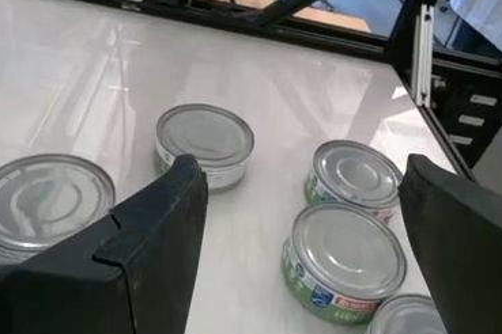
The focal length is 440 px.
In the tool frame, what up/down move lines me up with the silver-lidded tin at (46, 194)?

0.101 m down

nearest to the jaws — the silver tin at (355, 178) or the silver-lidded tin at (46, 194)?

silver-lidded tin

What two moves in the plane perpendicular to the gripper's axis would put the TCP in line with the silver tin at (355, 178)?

0.071 m right / 0.136 m down

